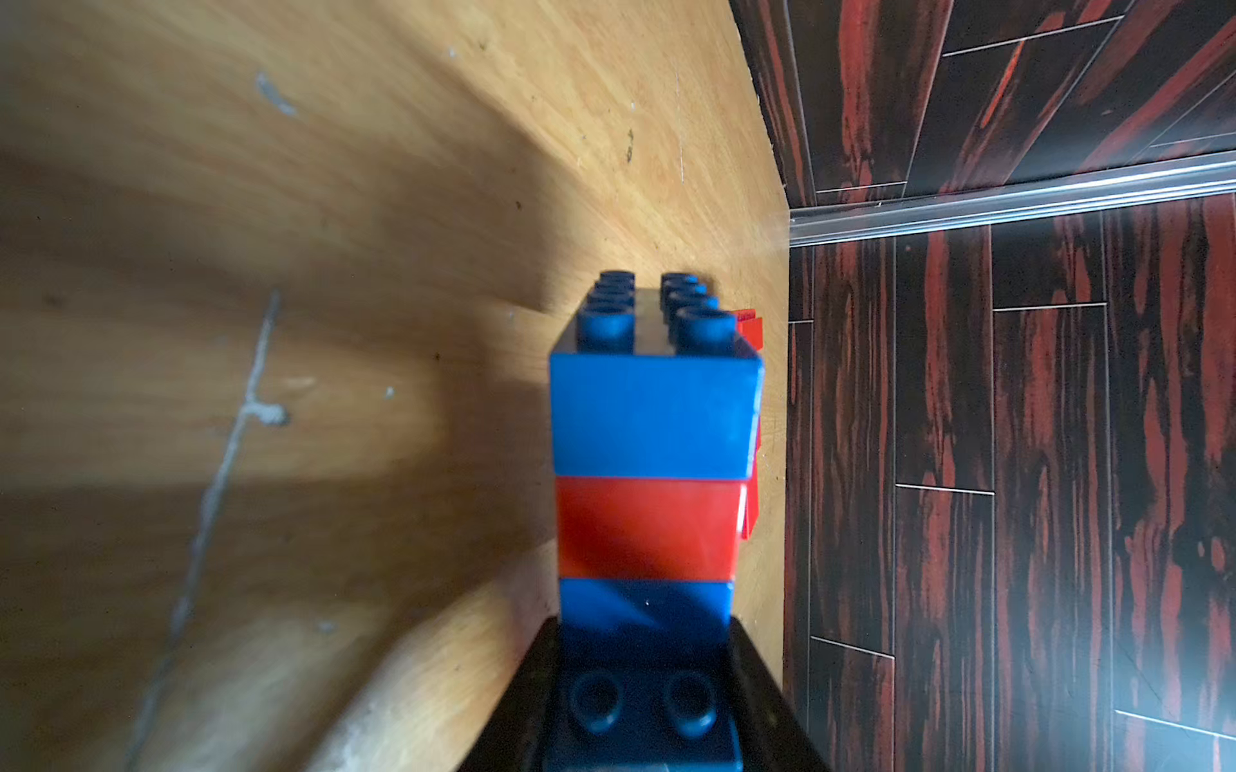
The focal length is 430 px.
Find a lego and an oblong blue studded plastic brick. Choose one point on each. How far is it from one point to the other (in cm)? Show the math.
Lego: pixel (637, 529), depth ~ 7.5 cm
Oblong blue studded plastic brick: pixel (602, 320), depth ~ 6.8 cm
Difference in the image plane ~ 3.3 cm
Depth difference = 7.5 - 6.8 = 0.7 cm
Total distance = sqrt(difference in the image plane**2 + depth difference**2) = sqrt(3.3**2 + 0.7**2) = 3.4 cm
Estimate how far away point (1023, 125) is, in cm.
42.3
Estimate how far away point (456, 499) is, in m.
0.098
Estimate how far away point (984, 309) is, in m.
0.574
